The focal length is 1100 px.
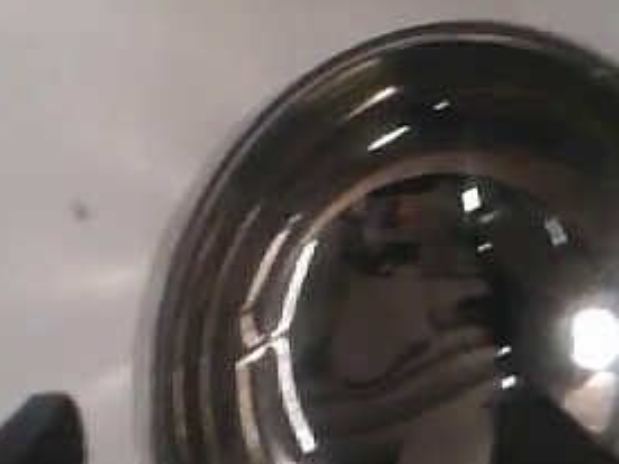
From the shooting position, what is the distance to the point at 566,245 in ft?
0.699

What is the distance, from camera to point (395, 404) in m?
0.210

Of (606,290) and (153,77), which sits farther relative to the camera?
(153,77)

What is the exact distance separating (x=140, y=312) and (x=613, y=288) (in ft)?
0.320

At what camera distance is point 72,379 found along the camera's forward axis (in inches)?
9.12

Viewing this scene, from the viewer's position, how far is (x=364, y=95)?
0.195 m

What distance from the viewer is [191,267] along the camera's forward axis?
19.3cm

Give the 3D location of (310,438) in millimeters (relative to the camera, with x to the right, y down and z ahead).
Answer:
(0, 38, 207)

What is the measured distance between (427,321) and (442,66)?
0.158 ft

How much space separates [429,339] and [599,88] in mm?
56

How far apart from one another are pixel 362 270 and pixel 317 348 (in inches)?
0.66

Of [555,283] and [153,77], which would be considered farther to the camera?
[153,77]

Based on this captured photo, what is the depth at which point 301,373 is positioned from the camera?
206mm

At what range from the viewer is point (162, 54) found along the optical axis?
0.245 m

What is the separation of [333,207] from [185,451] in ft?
0.167

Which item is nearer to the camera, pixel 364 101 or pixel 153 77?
pixel 364 101

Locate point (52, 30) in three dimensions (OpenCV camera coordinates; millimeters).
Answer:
(-56, -44, 236)

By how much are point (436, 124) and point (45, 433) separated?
11.7 centimetres

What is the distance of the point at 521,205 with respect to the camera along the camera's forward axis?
0.694ft

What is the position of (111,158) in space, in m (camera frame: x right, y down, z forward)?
(-0.043, -0.016, 0.238)

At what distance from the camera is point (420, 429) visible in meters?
0.211
